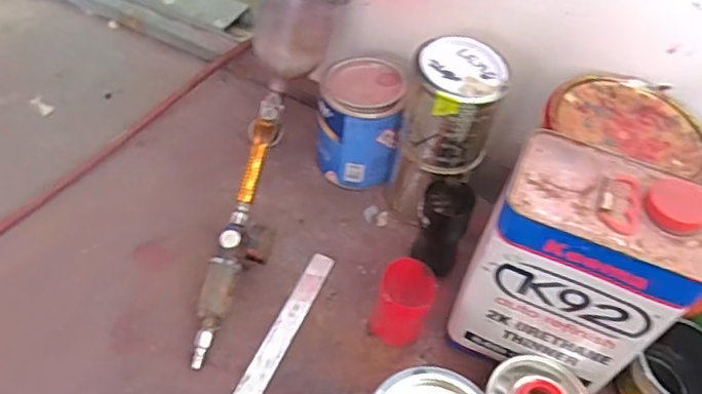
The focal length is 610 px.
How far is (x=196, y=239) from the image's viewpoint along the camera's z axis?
2.384 feet

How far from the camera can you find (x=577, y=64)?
681mm

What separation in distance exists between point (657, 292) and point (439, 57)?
317 mm

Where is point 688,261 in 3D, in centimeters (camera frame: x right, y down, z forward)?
(25.6, 4.9, 46.0)

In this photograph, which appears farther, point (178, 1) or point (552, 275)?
point (178, 1)

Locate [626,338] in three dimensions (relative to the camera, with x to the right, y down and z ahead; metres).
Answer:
(0.242, 0.124, 0.533)

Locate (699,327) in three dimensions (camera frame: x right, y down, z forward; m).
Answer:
(0.356, 0.134, 0.619)

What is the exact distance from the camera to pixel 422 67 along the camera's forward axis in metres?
0.62

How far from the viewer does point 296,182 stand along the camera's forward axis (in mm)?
794

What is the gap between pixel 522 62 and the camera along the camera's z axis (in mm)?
704

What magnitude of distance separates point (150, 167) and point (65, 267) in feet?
0.55

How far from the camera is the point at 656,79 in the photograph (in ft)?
2.15

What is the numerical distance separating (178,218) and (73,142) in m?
0.21

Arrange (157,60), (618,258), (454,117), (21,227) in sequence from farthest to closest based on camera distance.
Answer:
(157,60), (21,227), (454,117), (618,258)

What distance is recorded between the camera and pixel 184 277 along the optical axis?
68.9 centimetres

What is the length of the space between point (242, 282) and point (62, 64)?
463 millimetres

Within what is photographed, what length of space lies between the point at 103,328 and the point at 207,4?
1.737ft

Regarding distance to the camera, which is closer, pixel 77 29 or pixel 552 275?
pixel 552 275

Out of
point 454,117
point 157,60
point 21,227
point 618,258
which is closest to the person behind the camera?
point 618,258

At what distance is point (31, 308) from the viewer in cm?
64.5

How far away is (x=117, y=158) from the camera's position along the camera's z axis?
2.590 ft

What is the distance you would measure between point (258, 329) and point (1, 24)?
2.179ft

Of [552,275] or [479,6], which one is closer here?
[552,275]
